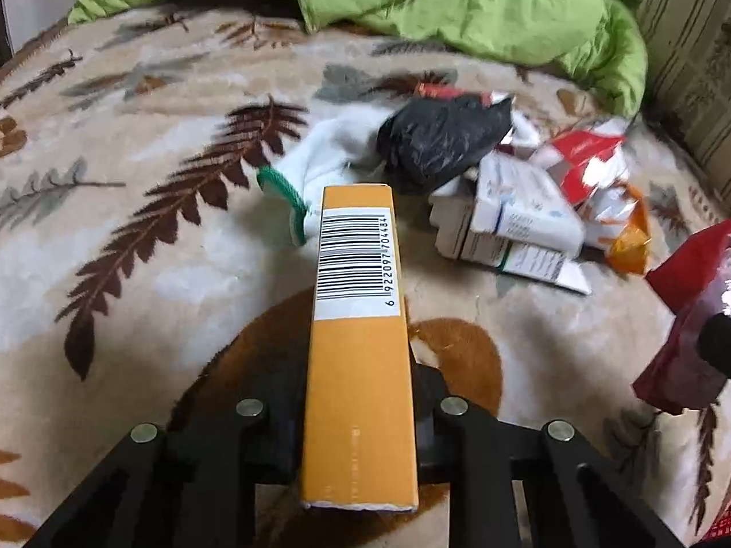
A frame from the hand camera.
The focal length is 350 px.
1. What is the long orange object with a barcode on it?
a cardboard box
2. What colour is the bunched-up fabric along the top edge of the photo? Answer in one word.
green
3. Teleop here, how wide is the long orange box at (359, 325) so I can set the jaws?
1.0 inches
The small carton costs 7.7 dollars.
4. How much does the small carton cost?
7.7 dollars
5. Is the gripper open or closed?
partly open, with a box between its fingers
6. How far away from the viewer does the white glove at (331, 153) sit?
6.6 inches
